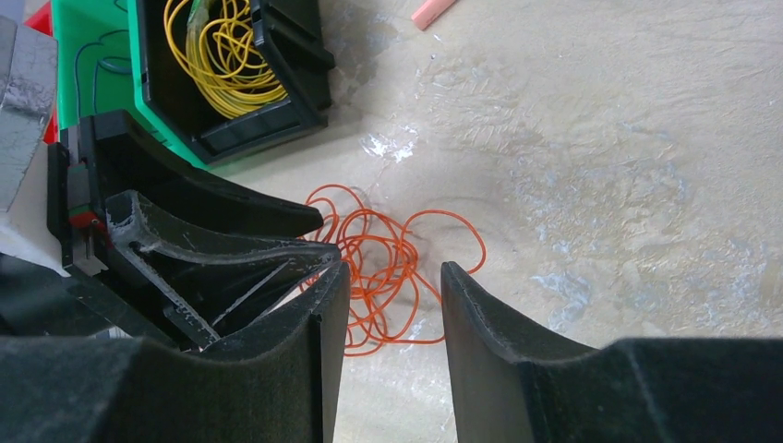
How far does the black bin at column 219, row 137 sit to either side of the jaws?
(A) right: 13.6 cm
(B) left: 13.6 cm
(B) left: 13.6 cm
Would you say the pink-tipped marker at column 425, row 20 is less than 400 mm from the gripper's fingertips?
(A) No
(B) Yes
(B) Yes
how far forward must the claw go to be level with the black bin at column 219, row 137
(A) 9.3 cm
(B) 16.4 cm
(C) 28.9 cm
(B) 16.4 cm
